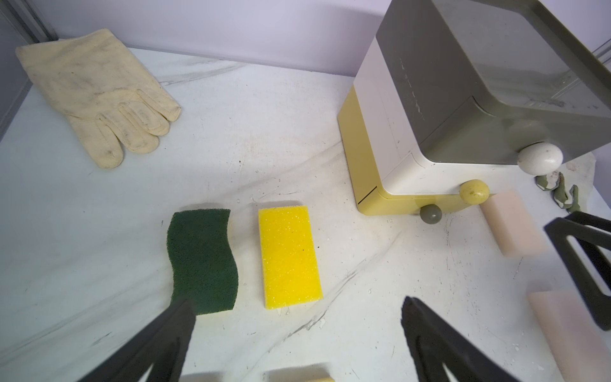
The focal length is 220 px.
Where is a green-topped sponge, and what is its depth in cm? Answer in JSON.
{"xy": [203, 261], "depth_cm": 24.5}
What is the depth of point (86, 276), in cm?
23.6
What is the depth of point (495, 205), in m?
0.382
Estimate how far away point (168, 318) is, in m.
0.079
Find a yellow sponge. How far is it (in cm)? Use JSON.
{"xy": [289, 256], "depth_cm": 27.1}
